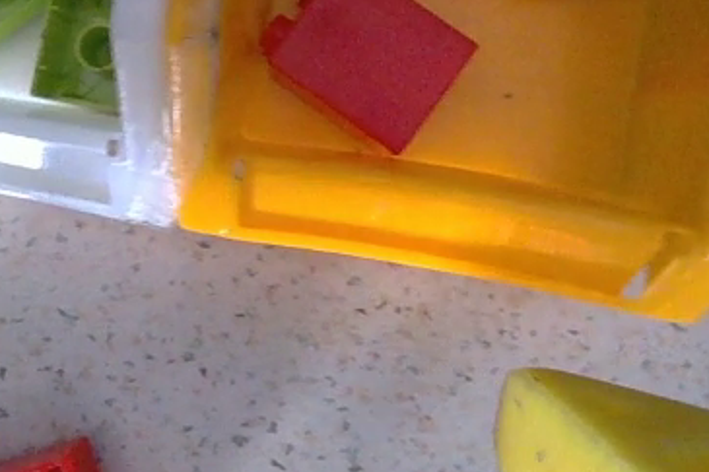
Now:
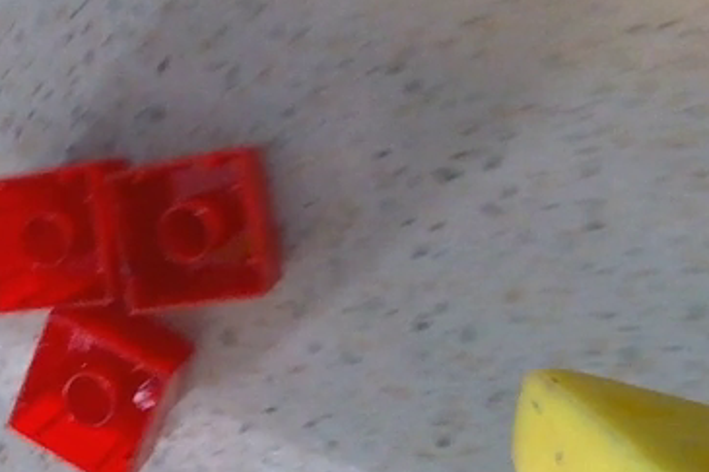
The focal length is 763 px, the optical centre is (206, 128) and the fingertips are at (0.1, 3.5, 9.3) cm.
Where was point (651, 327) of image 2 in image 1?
out of view
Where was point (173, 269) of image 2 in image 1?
out of view
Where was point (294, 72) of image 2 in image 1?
[110, 368]
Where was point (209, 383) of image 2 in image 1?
out of view
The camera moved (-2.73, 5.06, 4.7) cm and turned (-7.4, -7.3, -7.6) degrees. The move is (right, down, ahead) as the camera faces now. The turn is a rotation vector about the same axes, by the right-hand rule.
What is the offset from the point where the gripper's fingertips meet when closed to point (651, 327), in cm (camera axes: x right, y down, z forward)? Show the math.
In image 1: out of view, so can't triangulate
Estimated depth ≈ 15.9 cm
Right of the camera = (x − centre x) × depth ÷ focal length = (651 − 206) × 15.9 ÷ 763 = 9.3 cm
Down from the camera = (y − centre y) × depth ÷ focal length = (327 − 128) × 15.9 ÷ 763 = 4.1 cm
Offset = (right, down, depth) − fingertips = (9.3, 4.1, 15.9) − (0.1, 3.5, 9.3) = (9.2, 0.6, 6.6) cm
Between the fingers? no
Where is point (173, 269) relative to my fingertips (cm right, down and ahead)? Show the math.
In image 1: out of view, so can't triangulate
Estimated depth ≈ 16.6 cm
Right of the camera = (x − centre x) × depth ÷ focal length = (173 − 206) × 16.6 ÷ 763 = -0.7 cm
Down from the camera = (y − centre y) × depth ÷ focal length = (269 − 128) × 16.6 ÷ 763 = 3.1 cm
Offset = (right, down, depth) − fingertips = (-0.7, 3.1, 16.6) − (0.1, 3.5, 9.3) = (-0.8, -0.4, 7.3) cm
Between the fingers? no
